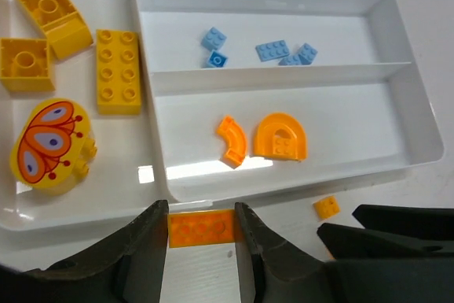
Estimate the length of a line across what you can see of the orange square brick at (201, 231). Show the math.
Physical size ~ 1.5 cm
Edges: (200, 212), (203, 244)
Size in pixels = sqrt((203 - 200)**2 + (244 - 212)**2) = 32 px
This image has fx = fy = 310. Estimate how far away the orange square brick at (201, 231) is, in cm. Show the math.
Distance = focal length * physical size / size in pixels = 310 * 1.5 / 32 = 14.5 cm
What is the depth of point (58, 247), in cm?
21.8
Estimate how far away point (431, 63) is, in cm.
35.9
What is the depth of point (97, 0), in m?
0.261
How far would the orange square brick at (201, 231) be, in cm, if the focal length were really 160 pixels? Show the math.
Distance = focal length * physical size / size in pixels = 160 * 1.5 / 32 = 7.5 cm
